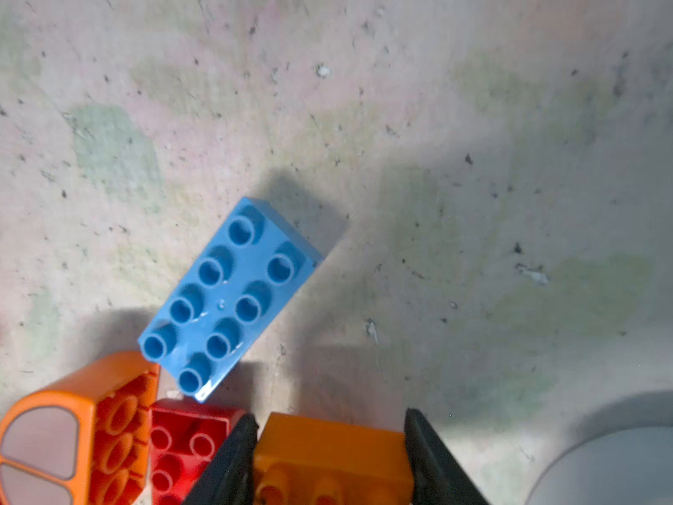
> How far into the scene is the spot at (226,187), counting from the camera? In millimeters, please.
It's 109 millimeters away.
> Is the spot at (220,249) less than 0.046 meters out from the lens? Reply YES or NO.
NO
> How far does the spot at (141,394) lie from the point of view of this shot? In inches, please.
The camera is 5 inches from the spot at (141,394).
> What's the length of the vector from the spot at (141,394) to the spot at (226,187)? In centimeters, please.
That's roughly 9 centimeters.
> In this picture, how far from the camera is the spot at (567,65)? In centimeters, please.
Roughly 10 centimeters.
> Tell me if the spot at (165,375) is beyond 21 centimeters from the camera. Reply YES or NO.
NO
